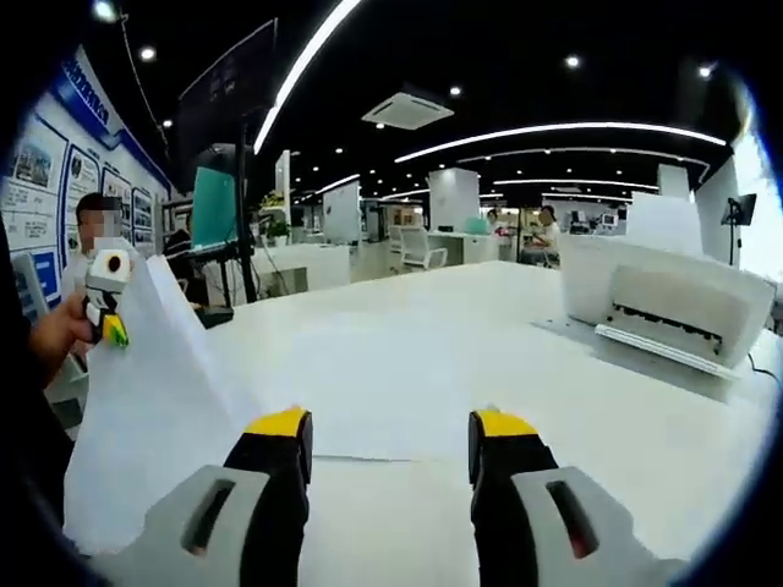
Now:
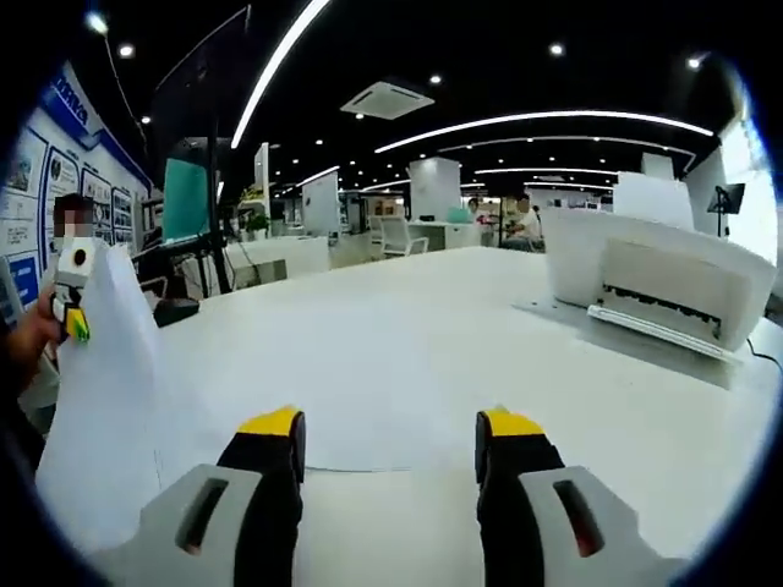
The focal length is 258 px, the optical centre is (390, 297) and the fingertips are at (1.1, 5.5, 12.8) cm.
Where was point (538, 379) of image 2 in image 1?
[552, 389]
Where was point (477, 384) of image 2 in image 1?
[488, 393]
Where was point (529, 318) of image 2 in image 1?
[543, 335]
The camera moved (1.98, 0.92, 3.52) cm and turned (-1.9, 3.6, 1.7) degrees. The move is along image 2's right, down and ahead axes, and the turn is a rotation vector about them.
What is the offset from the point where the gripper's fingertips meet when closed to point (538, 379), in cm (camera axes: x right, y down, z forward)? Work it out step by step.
Match in image 1: (552, 389)
Lens distortion: too large to triangulate
Depth by eye ~ 18.3 cm
Right of the camera ~ 12.5 cm
Down from the camera ~ 7.0 cm
From the fingertips = (right, down, depth) - fingertips = (12.5, 7.0, 18.3) - (1.1, 5.5, 12.8) = (11.4, 1.5, 5.5) cm
Is that point where the fingertips would close? no
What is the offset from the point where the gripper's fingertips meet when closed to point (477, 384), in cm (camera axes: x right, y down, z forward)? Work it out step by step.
Match in image 1: (488, 393)
Lens distortion: small
Corrected for the turn = (488, 393) rotated by (1.9, -3.6, -1.7) degrees = (471, 379)
Shift in x = 471 - 477 = -6 px, too small to triangulate
Depth by eye ~ 19.0 cm
Right of the camera ~ 7.0 cm
Down from the camera ~ 7.0 cm
From the fingertips = (right, down, depth) - fingertips = (7.0, 7.0, 19.0) - (1.1, 5.5, 12.8) = (5.9, 1.5, 6.2) cm
Is that point where the fingertips would close? no
